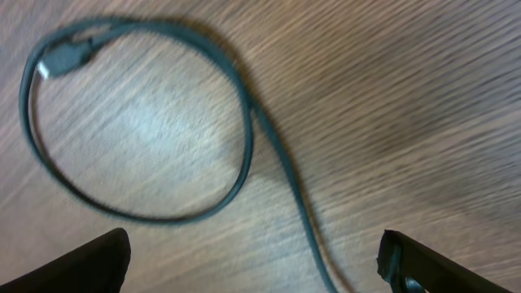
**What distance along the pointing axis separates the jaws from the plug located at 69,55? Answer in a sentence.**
Along the gripper's pointing direction, the plug located at 69,55 lies ahead of the fingertips by 7.4 centimetres.

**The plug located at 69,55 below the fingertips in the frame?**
No.

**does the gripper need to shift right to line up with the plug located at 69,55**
No.

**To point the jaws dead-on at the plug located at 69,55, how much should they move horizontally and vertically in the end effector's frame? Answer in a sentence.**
In the end effector's frame, pointing the fingers straight at the plug located at 69,55 calls for a shift of 10.0 centimetres left and 5.7 centimetres up.

